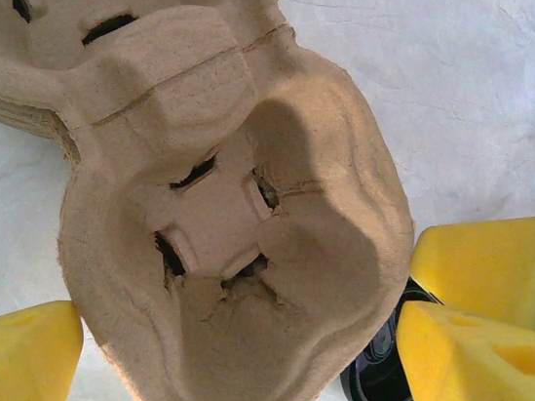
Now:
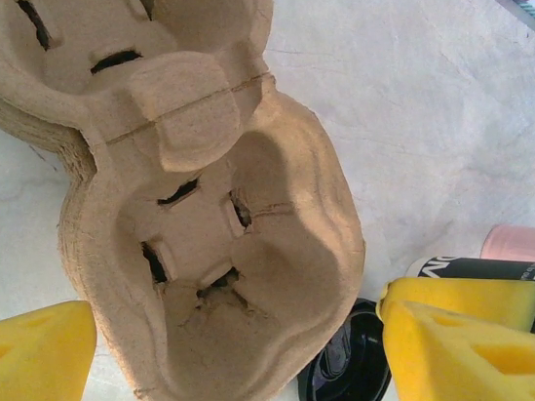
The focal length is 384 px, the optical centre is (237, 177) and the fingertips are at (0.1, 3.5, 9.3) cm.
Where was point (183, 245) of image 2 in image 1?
[202, 232]
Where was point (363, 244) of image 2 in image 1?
[412, 224]
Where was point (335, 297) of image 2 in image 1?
[379, 287]
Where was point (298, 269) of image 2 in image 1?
[335, 255]
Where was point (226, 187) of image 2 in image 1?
[248, 165]
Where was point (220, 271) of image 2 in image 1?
[246, 259]
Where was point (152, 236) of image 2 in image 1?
[166, 225]
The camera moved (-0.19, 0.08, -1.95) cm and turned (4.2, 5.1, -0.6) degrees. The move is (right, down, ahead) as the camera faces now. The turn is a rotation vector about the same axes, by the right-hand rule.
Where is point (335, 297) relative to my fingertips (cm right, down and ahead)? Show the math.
Match in image 1: (379, 287)
Lens distortion: small
With the camera's turn undone = (379, 287) rotated by (-4.2, -5.1, 0.6) degrees = (343, 316)
Shift in y = 316 - 297 = 19 px
Pixels from centre = 316 - 177 = 139 px
Depth = (focal length × move down - pixels from centre × move ahead) / shift = (384 × 0.08 - 139 × (-1.95)) / 19 = (30.72 - (-271.05)) / 19 = 301.77 / 19 = 15.9 cm
Right of the camera = (x - centre x) × depth / focal length = (335 - 237) × 15.9 / 384 = 4.1 cm
Down from the camera = (y - centre y) × depth / focal length = (297 - 177) × 15.9 / 384 = 5.0 cm
Offset = (right, down, depth) - fingertips = (4.1, 5.0, 15.9) - (0.1, 3.5, 9.3) = (4.0, 1.5, 6.6) cm
If I closed now, would that point be between the fingertips? no
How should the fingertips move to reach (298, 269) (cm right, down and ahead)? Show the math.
Match in image 1: (335, 255)
Lens distortion: small
With the camera's turn undone = (335, 255) rotated by (-4.2, -5.1, 0.6) degrees = (300, 284)
Shift in y = 284 - 269 = 15 px
Pixels from centre = 284 - 177 = 107 px
Depth = (focal length × move down - pixels from centre × move ahead) / shift = (384 × 0.08 - 107 × (-1.95)) / 15 = (30.72 - (-208.65)) / 15 = 239.37 / 15 = 16.0 cm
Right of the camera = (x - centre x) × depth / focal length = (298 - 237) × 16.0 / 384 = 2.5 cm
Down from the camera = (y - centre y) × depth / focal length = (269 - 177) × 16.0 / 384 = 3.8 cm
Offset = (right, down, depth) - fingertips = (2.5, 3.8, 16.0) - (0.1, 3.5, 9.3) = (2.4, 0.3, 6.7) cm
If I closed now, would that point be between the fingertips? no
